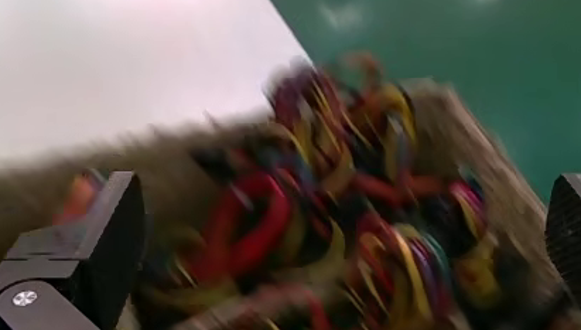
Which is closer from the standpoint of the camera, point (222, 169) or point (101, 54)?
point (222, 169)

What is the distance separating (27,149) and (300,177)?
14.08 inches

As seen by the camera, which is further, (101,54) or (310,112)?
(101,54)

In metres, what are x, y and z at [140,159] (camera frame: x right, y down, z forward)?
(-0.080, -0.003, 0.332)

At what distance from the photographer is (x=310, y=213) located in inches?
12.96

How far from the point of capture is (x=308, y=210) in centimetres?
32.9

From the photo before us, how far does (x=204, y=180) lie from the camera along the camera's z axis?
35.0 centimetres

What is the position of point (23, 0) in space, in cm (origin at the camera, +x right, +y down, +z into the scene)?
(-31.1, -19.1, 71.9)

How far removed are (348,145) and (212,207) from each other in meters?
0.09

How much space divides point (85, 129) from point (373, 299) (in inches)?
15.41

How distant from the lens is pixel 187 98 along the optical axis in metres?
0.66

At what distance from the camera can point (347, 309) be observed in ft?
1.05

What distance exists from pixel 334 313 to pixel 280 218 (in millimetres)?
56

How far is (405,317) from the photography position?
0.32 meters

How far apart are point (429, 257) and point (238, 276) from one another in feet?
0.33

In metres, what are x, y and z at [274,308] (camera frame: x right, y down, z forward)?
(-0.007, 0.070, 0.305)

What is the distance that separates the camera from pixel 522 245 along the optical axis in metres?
0.36

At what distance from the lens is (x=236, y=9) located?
0.79m

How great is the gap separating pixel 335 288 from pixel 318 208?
42 millimetres

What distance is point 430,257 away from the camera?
0.31 meters
